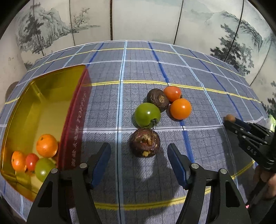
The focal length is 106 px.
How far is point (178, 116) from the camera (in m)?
0.15
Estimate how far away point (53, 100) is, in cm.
17.7
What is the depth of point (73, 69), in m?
0.17
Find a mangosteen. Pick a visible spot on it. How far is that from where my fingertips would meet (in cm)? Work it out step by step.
Where the fingertips would meet: at (138, 144), depth ≈ 13.1 cm
Mangosteen: at (145, 143), depth ≈ 12.1 cm
Forward = object depth - fingertip depth = 12.1 - 13.1 = -1.0 cm
Right of the fingertips ≈ 0.8 cm
Down from the fingertips ≈ -0.4 cm
Distance = √(forward² + right² + down²) = √((-1.0)² + 0.8² + (-0.4)²) = 1.3 cm
